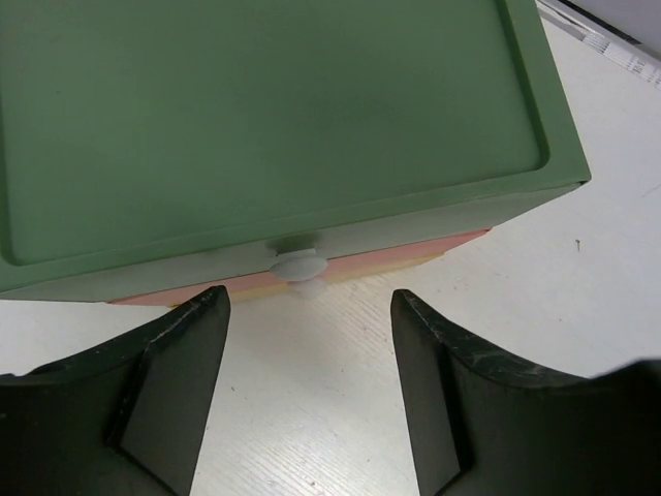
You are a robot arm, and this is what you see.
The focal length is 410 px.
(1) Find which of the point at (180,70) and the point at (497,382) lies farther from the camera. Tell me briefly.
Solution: Probably the point at (180,70).
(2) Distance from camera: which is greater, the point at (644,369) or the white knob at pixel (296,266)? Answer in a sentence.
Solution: That's the white knob at pixel (296,266).
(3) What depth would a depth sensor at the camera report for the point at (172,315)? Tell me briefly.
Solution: 113 mm or so.
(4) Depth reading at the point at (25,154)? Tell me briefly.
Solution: Around 121 mm.
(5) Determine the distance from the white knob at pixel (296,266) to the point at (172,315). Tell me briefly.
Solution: approx 48 mm
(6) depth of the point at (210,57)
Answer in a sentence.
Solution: It's about 127 mm away.
